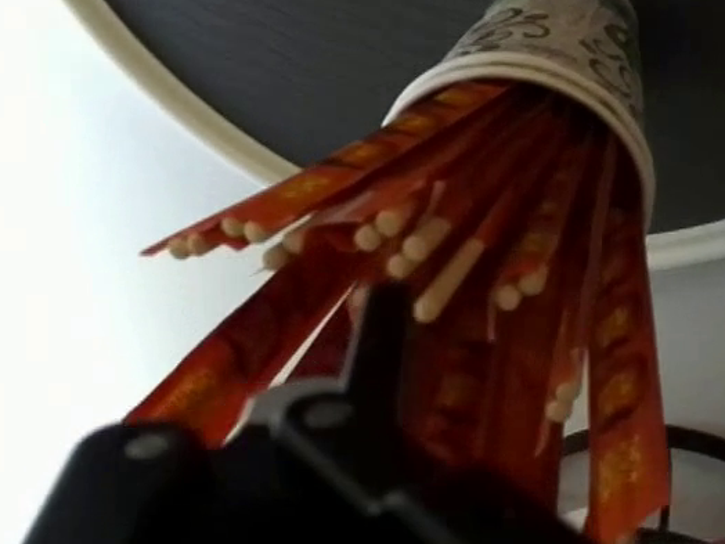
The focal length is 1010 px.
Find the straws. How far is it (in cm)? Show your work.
Location: (471, 273)
Edge pixels: (201, 221), (651, 339)
Size in the image = sqrt((651 - 201)^2 + (339 - 221)^2) = 465 px
Physical size ≈ 10.7 cm
Distance from the camera = focal length * physical size / size in the image = 1010 * 10.7 / 465 = 23.2 cm
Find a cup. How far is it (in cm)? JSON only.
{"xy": [558, 18], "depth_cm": 34.0}
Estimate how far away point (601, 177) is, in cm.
27.4
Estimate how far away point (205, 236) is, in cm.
20.5
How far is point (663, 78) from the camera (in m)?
0.41
